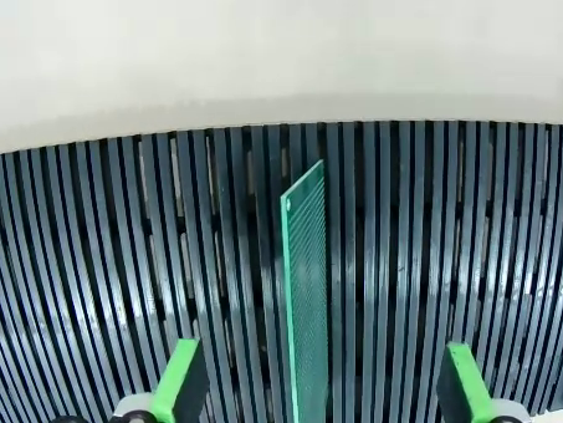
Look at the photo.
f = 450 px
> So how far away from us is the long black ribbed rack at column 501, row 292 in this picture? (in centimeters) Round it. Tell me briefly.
Roughly 20 cm.
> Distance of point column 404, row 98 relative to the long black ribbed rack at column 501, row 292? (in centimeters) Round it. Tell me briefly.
About 11 cm.
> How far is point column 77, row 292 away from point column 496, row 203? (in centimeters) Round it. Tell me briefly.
21 cm
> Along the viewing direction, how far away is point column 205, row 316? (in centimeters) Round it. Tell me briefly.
About 21 cm from the camera.
